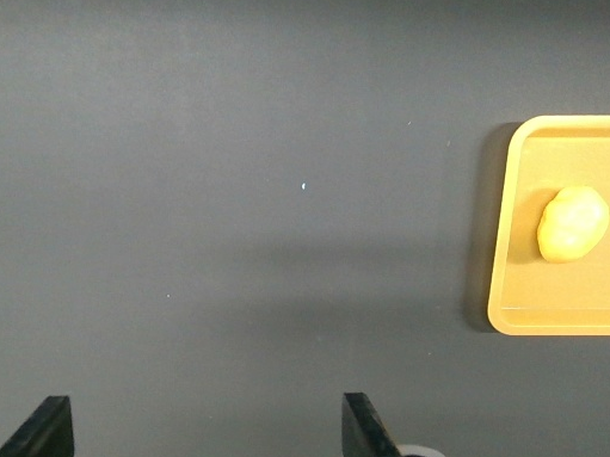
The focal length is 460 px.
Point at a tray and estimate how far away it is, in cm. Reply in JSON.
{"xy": [521, 304], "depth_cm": 59.1}
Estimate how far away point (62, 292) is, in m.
0.600
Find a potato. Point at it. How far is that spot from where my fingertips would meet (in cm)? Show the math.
Where the fingertips would meet: pixel (208, 424), depth ≈ 16.4 cm
Potato: pixel (571, 224), depth ≈ 52.1 cm
Forward = object depth - fingertip depth = 52.1 - 16.4 = 35.7 cm
Right of the fingertips ≈ 38.9 cm
Down from the fingertips ≈ -9.0 cm
Distance = sqrt(forward^2 + right^2 + down^2) = sqrt(35.7^2 + 38.9^2 + (-9.0)^2) = 53.6 cm
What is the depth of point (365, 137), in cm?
54.8
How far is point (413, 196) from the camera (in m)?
0.563
